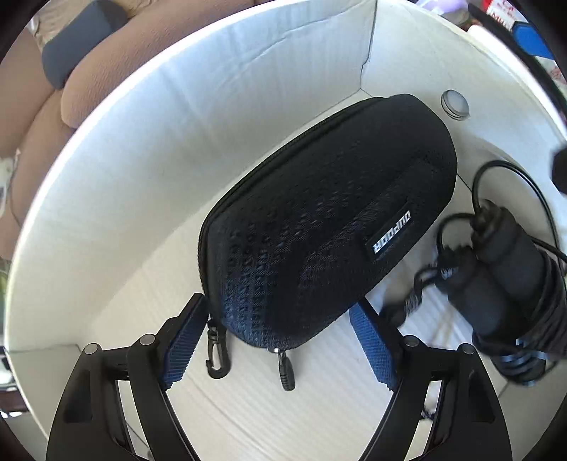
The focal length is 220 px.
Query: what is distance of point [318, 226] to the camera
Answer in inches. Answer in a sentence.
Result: From the viewpoint of this photo, point [318, 226] is 2.7 inches away.
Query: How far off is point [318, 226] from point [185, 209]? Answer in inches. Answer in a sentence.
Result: The direct distance between point [185, 209] and point [318, 226] works out to 4.4 inches.
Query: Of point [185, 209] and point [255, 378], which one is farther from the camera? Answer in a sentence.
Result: Ranking point [255, 378] and point [185, 209] by depth, the farther comes out as point [185, 209].
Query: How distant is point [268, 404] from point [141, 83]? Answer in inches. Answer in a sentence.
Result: The estimated distance from point [268, 404] to point [141, 83] is 7.5 inches.
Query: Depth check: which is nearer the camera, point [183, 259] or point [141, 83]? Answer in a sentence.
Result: In the comparison between point [183, 259] and point [141, 83], the closer to the camera is point [141, 83].
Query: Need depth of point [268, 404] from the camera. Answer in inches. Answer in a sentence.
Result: The distance from the camera to point [268, 404] is 4.4 inches.
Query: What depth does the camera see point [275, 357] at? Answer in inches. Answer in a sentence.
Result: The camera sees point [275, 357] at a depth of 4.6 inches.
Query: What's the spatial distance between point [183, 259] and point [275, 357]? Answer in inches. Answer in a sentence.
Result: Point [183, 259] and point [275, 357] are 3.5 inches apart.
